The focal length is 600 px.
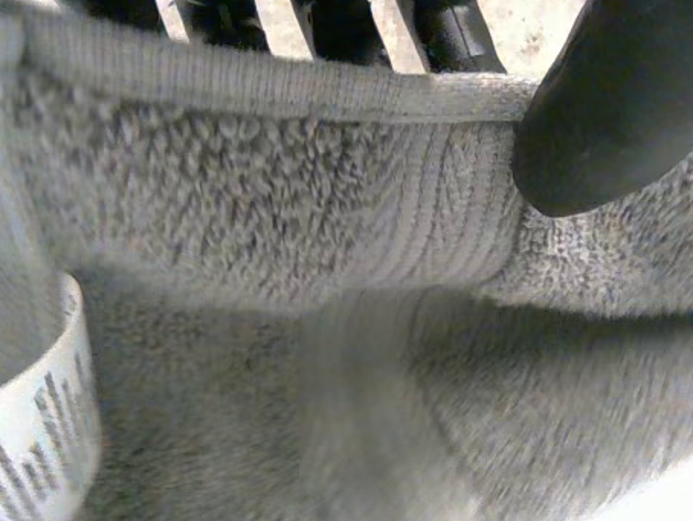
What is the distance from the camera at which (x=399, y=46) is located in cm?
67.2

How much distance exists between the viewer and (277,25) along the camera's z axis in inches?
24.13

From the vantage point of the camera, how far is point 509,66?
719 millimetres

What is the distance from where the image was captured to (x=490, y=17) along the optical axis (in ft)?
2.236

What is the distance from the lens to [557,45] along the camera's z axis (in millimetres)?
727

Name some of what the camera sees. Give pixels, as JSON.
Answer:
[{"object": "white label", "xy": [16, 454]}]
